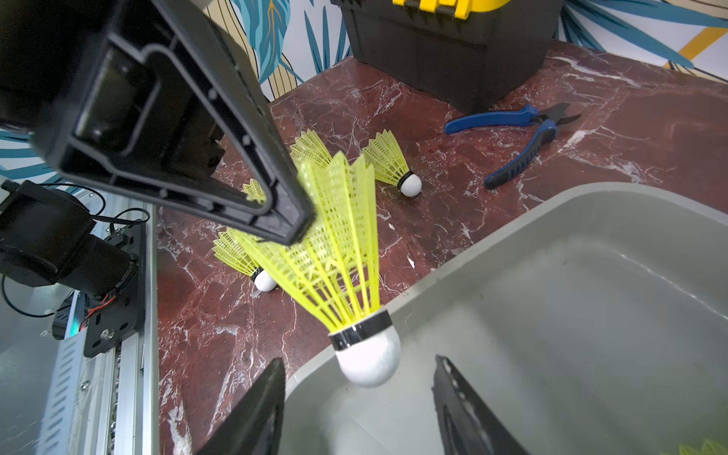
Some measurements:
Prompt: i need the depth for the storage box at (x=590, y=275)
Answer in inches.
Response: 8.7 in

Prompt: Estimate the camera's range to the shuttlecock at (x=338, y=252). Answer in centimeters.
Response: 9.8 cm

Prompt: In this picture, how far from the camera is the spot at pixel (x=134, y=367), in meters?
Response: 0.295 m

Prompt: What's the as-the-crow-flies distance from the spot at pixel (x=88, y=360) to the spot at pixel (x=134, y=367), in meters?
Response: 0.074 m

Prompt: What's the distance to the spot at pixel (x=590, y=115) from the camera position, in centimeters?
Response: 31.7 cm

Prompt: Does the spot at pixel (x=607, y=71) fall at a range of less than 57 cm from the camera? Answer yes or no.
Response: yes

